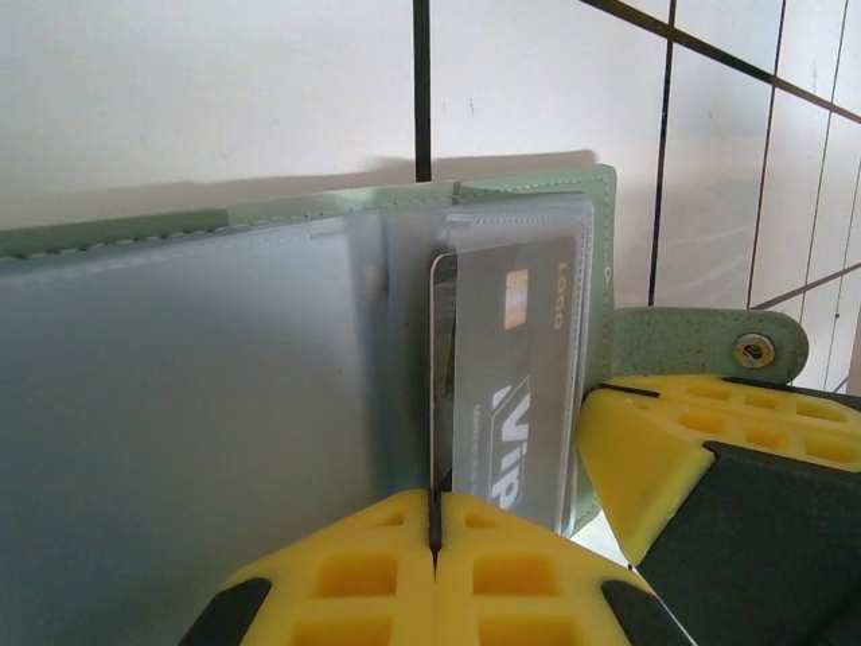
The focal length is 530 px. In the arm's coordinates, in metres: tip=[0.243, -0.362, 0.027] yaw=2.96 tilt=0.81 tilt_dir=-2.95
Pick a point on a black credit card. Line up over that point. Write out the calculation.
Black credit card: at (503, 362)
Where the gripper would land: (394, 497)
Error right in the picture ≈ 0.022 m
Error up in the picture ≈ 0.024 m
Picture right, in the arm's axes = (cos(yaw), sin(yaw)) = (cos(2.96), sin(2.96)) = (-0.984, 0.181)
Picture up, in the arm's axes = (-sin(yaw), cos(yaw)) = (-0.181, -0.984)
Move = error right × picture right + error up × picture up = 0.022 × (-0.984, 0.181) + 0.024 × (-0.181, -0.984) = (-0.026, -0.020) m
New position = tip + move = (0.243, -0.362) + (-0.026, -0.020) = (0.217, -0.382) m
Length of the move = √((-0.026)² + (-0.020)²) = 0.033 m
Lined up before moving (within 0.02 m)? 0.033 ≥ 0.02, so no
